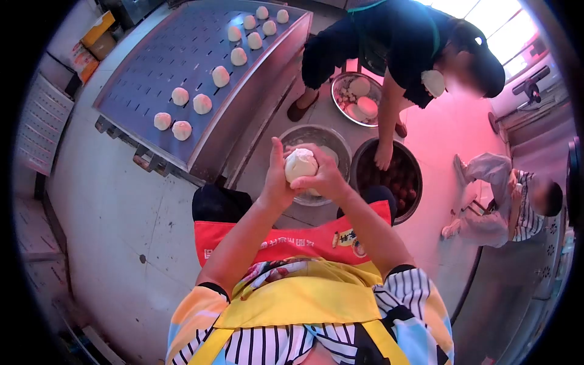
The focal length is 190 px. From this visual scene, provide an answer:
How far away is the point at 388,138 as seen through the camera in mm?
739

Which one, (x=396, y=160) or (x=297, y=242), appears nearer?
(x=297, y=242)

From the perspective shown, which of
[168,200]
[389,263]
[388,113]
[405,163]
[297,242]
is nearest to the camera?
[389,263]

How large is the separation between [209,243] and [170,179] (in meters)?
0.601

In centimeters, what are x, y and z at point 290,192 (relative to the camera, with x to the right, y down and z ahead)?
(-1.5, 1.5, 36.6)

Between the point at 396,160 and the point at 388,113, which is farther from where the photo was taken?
the point at 396,160

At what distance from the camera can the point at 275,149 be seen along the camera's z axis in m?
0.334

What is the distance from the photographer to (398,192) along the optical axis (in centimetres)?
87.5

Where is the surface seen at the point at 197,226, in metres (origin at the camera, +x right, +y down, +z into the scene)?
(-0.264, 0.111, 0.433)

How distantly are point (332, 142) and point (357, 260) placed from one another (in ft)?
1.997

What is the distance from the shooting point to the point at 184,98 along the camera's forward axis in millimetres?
536

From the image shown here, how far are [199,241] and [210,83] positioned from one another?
562mm

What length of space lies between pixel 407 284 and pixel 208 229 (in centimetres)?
46.6

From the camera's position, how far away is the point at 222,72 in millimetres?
539

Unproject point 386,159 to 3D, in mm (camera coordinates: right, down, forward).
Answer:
(412, -114, 798)

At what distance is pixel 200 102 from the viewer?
1.664 feet

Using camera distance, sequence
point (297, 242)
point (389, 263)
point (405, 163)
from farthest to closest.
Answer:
point (405, 163)
point (297, 242)
point (389, 263)

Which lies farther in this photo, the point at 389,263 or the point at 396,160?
the point at 396,160

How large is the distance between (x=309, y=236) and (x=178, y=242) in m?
0.692

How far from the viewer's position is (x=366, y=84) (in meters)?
0.991

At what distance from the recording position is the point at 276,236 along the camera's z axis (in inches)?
21.21

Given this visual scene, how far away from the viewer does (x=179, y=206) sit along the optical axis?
793mm

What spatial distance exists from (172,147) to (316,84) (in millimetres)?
623
